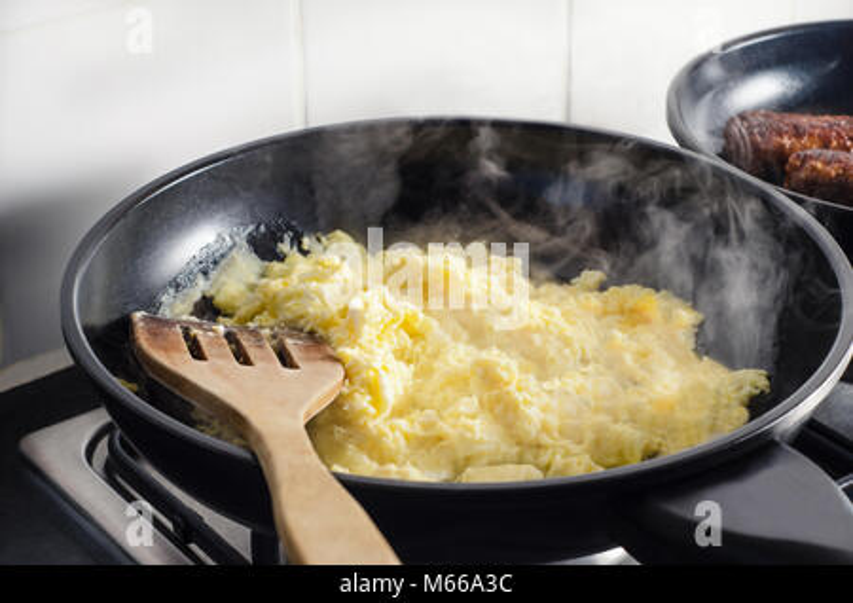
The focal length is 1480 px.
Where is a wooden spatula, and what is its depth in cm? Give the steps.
Position in the image: (270, 423)
Edge pixels: (145, 313), (374, 564)
Apparent size = √((374 − 145)² + (564 − 313)²) = 340 px
Real size ≈ 10.3 cm
Distance from the camera = focal length × real size / apparent size = 1480 × 10.3 / 340 = 44.8 cm
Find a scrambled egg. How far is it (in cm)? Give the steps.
Position in the image: (490, 366)
Edge pixels: (224, 321), (747, 412)
Apparent size = √((747 − 224)² + (412 − 321)²) = 531 px
Real size ≈ 18.3 cm
Distance from the camera = focal length × real size / apparent size = 1480 × 18.3 / 531 = 51.0 cm
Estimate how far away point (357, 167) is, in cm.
59.2
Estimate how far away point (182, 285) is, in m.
0.547
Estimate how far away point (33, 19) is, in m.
0.515
